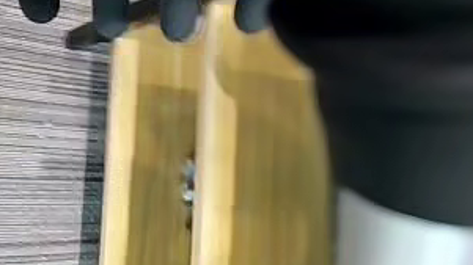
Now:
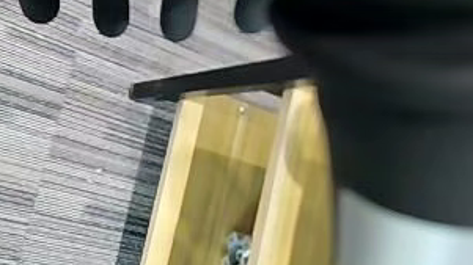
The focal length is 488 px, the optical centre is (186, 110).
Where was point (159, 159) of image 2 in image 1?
[104, 102]
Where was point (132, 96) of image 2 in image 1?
[68, 44]
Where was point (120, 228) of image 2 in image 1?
[80, 176]
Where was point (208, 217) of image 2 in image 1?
[162, 151]
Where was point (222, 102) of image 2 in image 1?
[157, 37]
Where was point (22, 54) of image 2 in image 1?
out of view
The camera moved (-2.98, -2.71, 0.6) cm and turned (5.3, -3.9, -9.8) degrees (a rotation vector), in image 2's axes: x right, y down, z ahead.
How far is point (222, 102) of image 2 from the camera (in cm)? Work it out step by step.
Match in image 1: (157, 37)
Lens distortion: small
With the camera's turn undone = (157, 37) rotated by (-5.3, 3.9, 9.8) degrees = (199, 82)
Parallax in x = 199 - 222 = -23 px
Pixels from centre = 199 - 186 = 13 px
Depth = (focal length * move right - pixels from centre * move ahead) / parallax = (488 * (-2.98) - 13 * 0.6) / (-23) = (-1454.24 - 7.8) / (-23) = -1462.04 / (-23) = 63.6 cm
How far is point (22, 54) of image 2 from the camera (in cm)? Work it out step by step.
Match in image 1: out of view, so can't triangulate
Depth ~ 61.7 cm
